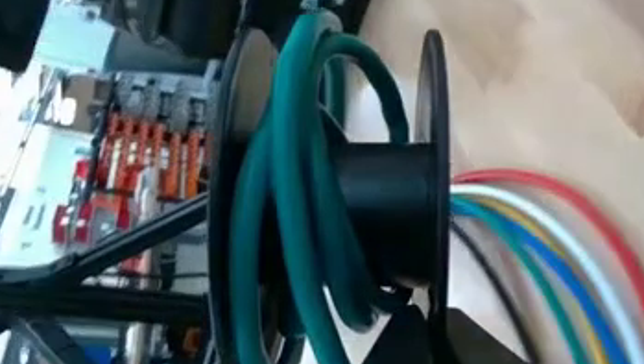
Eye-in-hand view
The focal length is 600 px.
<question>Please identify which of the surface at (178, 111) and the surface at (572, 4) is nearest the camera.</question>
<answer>The surface at (572, 4)</answer>
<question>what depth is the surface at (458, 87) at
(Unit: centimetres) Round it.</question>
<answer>32 cm</answer>
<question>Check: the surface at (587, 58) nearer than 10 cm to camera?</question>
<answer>No</answer>
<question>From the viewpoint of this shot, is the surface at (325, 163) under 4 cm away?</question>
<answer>No</answer>
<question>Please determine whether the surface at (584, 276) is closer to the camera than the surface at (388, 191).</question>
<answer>No</answer>
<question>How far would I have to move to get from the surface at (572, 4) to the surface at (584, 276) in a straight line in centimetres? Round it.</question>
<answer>11 cm</answer>
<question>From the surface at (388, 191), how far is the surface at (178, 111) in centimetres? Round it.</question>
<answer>526 cm</answer>
